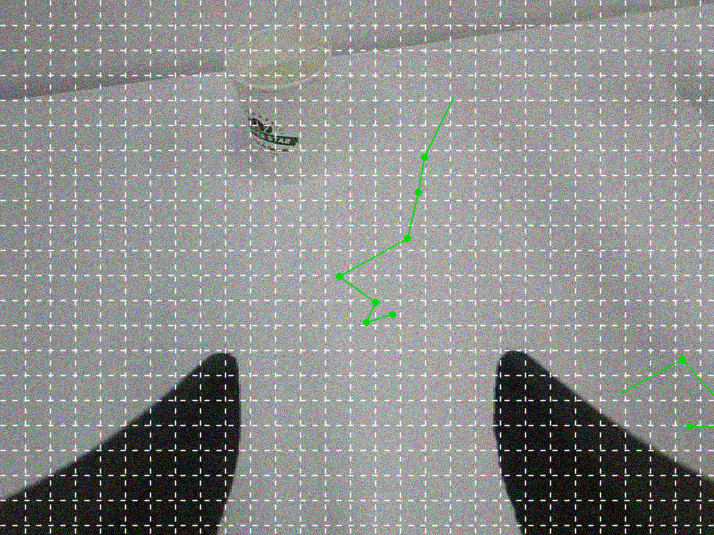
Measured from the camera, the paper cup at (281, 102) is 427 mm away.
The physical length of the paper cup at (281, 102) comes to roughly 132 mm.
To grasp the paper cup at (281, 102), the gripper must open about 70 mm.
